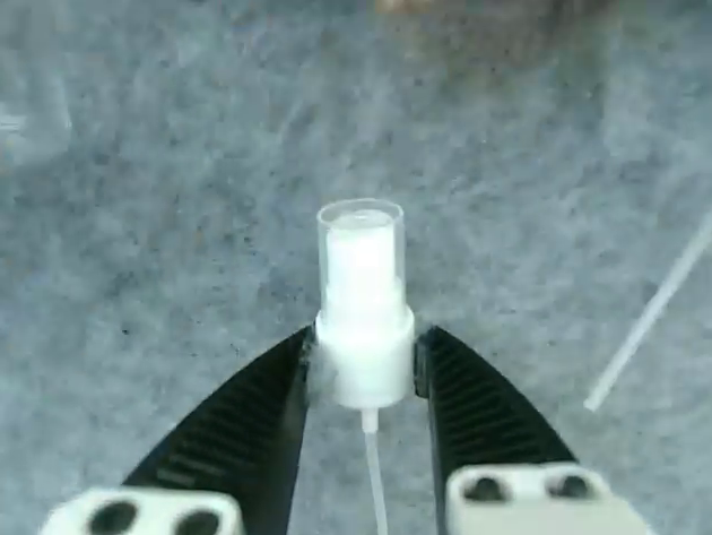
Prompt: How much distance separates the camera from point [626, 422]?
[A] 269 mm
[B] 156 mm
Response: [B] 156 mm

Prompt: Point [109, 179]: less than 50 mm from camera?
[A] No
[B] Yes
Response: [A] No

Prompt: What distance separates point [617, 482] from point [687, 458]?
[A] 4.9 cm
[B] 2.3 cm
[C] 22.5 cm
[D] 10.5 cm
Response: [B] 2.3 cm

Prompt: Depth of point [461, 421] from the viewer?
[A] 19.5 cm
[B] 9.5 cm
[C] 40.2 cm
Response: [B] 9.5 cm

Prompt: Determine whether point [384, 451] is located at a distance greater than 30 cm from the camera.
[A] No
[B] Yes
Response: [A] No

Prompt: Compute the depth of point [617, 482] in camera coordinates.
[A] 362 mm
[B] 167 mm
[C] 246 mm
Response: [B] 167 mm

